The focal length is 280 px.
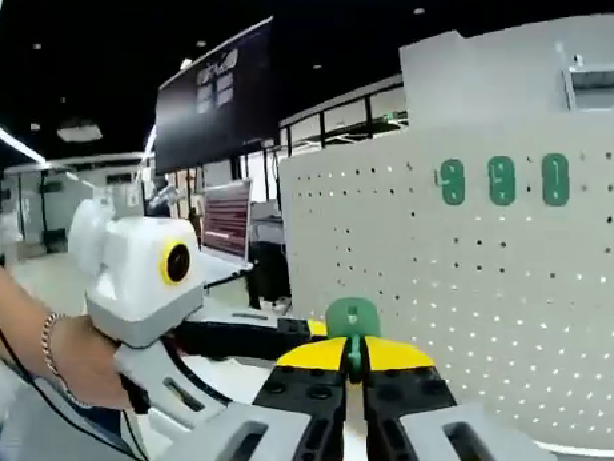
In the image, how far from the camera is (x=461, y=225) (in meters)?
0.246

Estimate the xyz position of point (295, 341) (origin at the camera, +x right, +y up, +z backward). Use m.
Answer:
(-0.010, -0.077, -0.184)

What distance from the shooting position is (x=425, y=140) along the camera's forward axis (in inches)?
10.24

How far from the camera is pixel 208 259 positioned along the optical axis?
907 millimetres

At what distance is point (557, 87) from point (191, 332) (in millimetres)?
2856

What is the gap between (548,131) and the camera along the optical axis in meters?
0.158

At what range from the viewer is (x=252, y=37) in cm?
60.0

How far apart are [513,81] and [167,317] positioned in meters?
2.895

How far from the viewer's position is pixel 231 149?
69.0 cm

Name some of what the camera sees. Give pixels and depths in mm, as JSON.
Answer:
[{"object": "green hook", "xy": [353, 319], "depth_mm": 124}]

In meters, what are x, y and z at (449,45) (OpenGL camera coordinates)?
(1.374, 1.853, -2.111)

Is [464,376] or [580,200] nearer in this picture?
[580,200]

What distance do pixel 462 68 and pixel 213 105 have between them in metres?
2.521

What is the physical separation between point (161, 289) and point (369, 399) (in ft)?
0.400

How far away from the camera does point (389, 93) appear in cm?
338.0

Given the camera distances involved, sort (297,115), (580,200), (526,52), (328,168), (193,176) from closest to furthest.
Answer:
(580,200) → (328,168) → (526,52) → (193,176) → (297,115)

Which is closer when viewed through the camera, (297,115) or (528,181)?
(528,181)

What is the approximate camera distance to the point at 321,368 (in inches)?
3.21
